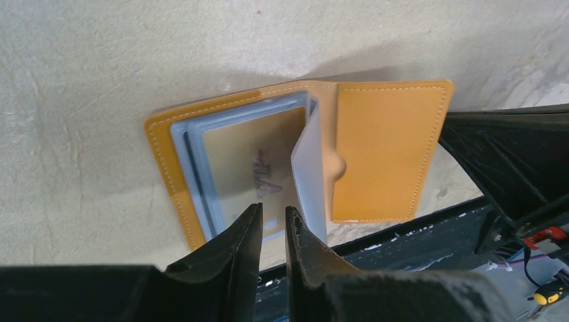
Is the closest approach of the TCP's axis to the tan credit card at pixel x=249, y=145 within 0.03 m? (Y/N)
Y
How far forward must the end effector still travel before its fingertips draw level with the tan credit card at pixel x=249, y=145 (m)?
approximately 0.033 m
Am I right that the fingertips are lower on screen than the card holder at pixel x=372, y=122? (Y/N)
Y
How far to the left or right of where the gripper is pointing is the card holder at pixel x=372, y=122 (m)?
right by 0.054 m
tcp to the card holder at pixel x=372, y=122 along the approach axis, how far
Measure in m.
approximately 0.040 m
